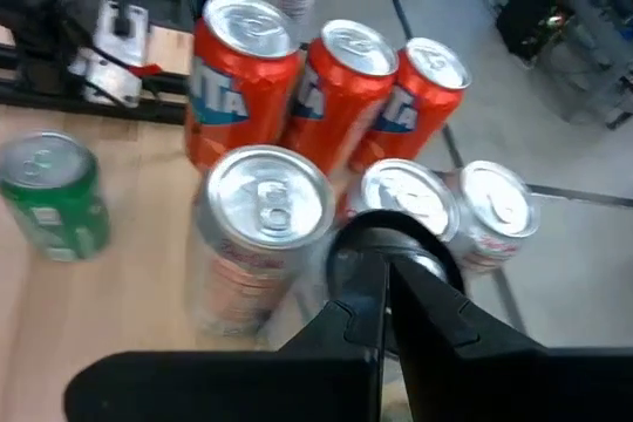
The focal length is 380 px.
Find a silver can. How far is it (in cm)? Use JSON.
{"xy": [263, 209], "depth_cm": 16.1}
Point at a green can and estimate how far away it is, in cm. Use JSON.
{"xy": [47, 165], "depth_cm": 27.5}
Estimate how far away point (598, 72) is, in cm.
282.9
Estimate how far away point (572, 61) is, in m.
2.97
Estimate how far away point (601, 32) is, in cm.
263.2
